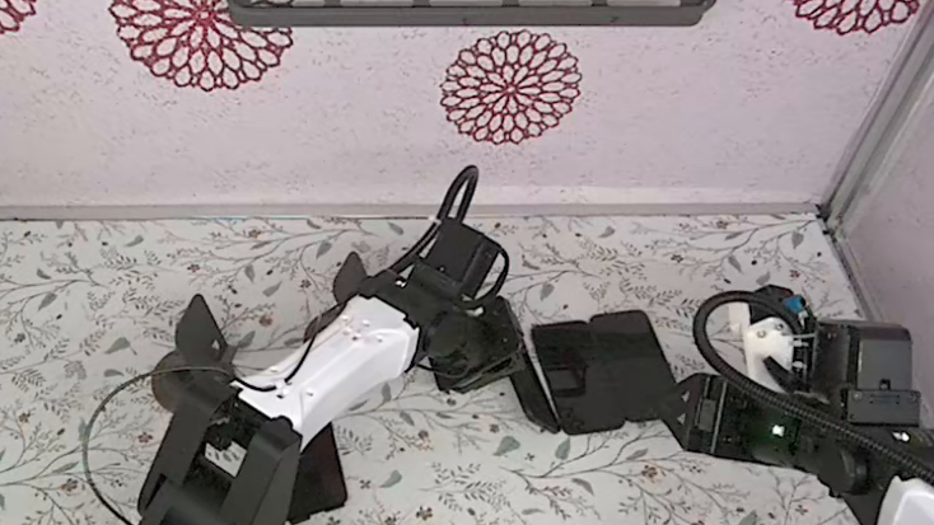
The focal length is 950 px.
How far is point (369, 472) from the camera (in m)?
0.997
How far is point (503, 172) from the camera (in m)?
1.256
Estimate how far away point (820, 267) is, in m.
1.185
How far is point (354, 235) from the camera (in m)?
1.223
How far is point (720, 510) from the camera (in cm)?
97.3
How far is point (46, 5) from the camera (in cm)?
105.0
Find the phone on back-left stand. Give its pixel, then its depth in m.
(615, 356), 1.118 m
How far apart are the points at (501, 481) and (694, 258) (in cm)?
42.0
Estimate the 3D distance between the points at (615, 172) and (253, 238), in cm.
48.5
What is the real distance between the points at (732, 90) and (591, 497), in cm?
53.8
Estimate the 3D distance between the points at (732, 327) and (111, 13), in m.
0.729
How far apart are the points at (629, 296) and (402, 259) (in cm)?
39.8
